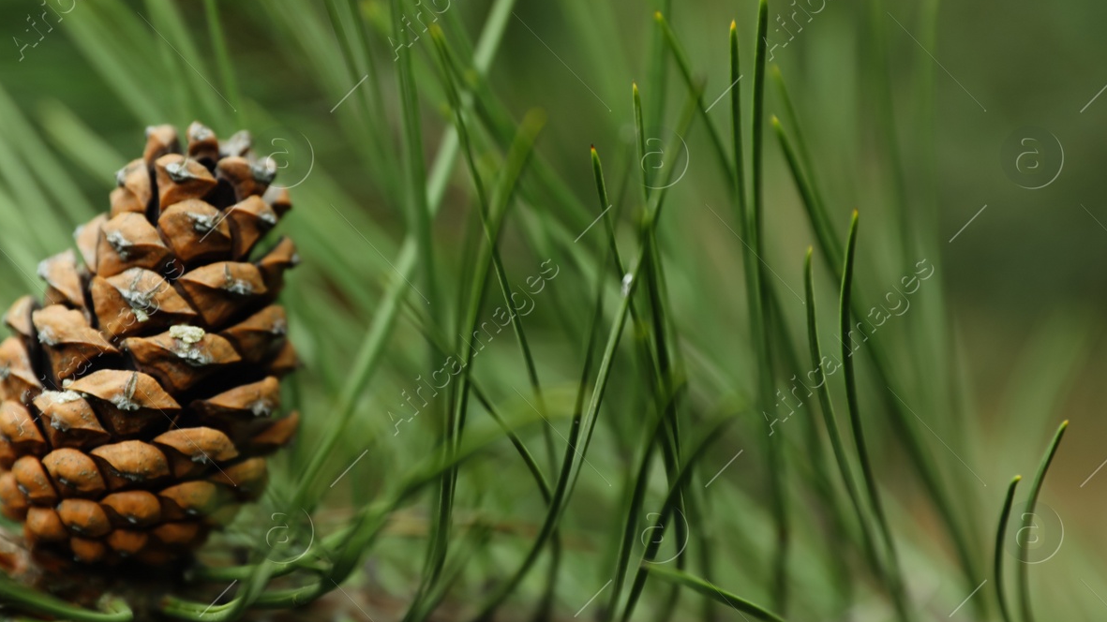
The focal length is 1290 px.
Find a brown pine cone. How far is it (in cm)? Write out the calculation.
Location: (149, 362)
Edge pixels: (80, 560), (242, 132)
Size in pixels = √((242 - 80)² + (560 - 132)²) = 458 px
Physical size ≈ 5.3 cm
Depth = focal length × physical size / size in pixels = 1290 × 5.3 / 458 = 14.9 cm
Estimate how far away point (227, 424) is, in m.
0.151
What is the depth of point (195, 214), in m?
0.150
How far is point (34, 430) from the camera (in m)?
0.148
